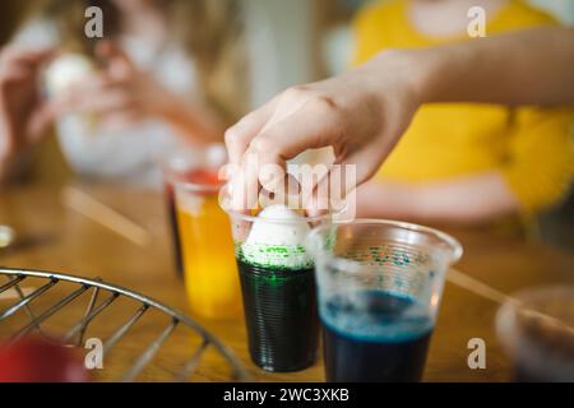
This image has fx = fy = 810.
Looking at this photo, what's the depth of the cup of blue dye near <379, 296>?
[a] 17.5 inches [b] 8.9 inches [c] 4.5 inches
a
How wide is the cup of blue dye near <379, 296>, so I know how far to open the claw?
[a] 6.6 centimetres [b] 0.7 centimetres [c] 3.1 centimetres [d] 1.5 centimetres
a
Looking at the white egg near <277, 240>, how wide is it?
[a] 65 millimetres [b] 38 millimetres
b
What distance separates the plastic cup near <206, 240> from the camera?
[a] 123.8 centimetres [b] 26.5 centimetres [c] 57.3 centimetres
c
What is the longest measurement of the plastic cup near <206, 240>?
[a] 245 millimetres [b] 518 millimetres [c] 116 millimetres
c
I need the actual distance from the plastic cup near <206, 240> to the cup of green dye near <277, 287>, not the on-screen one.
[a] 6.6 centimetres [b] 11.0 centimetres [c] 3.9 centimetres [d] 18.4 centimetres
b
